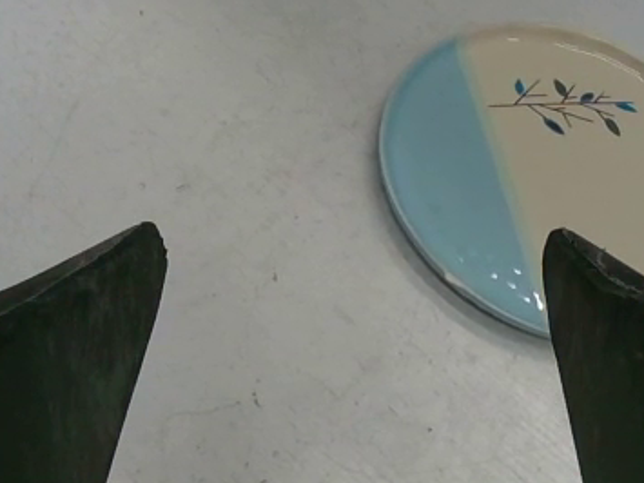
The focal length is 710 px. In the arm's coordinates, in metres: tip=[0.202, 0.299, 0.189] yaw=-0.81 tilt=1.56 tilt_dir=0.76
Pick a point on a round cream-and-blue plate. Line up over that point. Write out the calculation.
Round cream-and-blue plate: at (523, 133)
Going straight down, the gripper lands at: (304, 474)
Offset right in the image ~ 0.107 m
Offset up in the image ~ 0.182 m
Image right, in the arm's axes = (cos(yaw), sin(yaw)) = (cos(-0.81), sin(-0.81)) = (0.689, -0.724)
Image up, in the arm's axes = (-sin(yaw), cos(yaw)) = (0.724, 0.689)
Move = offset right * image right + offset up * image up = 0.107 * (0.689, -0.724) + 0.182 * (0.724, 0.689) = (0.205, 0.048) m
Goal = tip + move = (0.202, 0.299) + (0.205, 0.048) = (0.407, 0.347) m
Length of the move = sqrt(0.205**2 + 0.048**2) = 0.211 m
Lined up to begin with (within 0.02 m)? 0.211 >= 0.02, so no
